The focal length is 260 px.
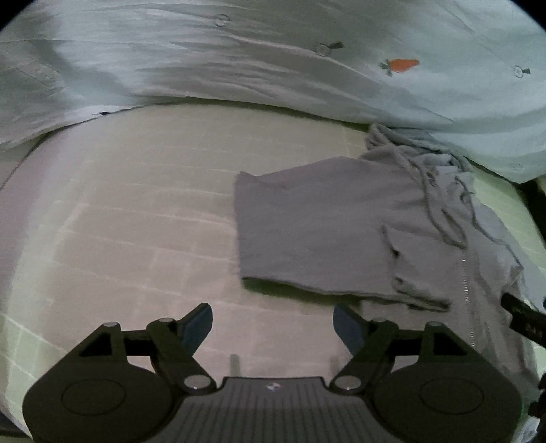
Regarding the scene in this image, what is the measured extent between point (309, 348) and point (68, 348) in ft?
0.760

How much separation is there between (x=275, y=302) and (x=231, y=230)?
91 mm

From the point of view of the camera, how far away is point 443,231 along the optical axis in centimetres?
30.4

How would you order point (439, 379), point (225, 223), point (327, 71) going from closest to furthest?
1. point (439, 379)
2. point (225, 223)
3. point (327, 71)

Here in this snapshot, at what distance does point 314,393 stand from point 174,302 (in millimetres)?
194

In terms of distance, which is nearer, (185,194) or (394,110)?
(185,194)

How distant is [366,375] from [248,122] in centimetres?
42.6

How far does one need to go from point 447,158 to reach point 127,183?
1.862 ft

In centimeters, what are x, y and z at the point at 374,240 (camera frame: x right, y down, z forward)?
(11.5, -0.4, 28.0)

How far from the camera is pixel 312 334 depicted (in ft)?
0.729

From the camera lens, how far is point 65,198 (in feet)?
0.876

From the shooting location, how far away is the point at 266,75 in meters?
0.384

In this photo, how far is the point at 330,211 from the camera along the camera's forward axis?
1.019ft

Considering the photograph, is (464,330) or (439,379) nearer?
(439,379)

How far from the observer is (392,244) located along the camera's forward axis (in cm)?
27.0

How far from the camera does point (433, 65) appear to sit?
299mm

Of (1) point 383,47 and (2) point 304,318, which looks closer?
(2) point 304,318

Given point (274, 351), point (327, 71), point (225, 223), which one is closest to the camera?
point (274, 351)

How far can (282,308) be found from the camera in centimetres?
23.3

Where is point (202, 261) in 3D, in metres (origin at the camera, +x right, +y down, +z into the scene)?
(-0.070, 0.018, 0.249)

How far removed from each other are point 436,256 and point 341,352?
0.591ft

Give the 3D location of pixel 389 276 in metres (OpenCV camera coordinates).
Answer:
(0.124, 0.035, 0.255)

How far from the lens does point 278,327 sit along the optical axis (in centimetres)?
22.2
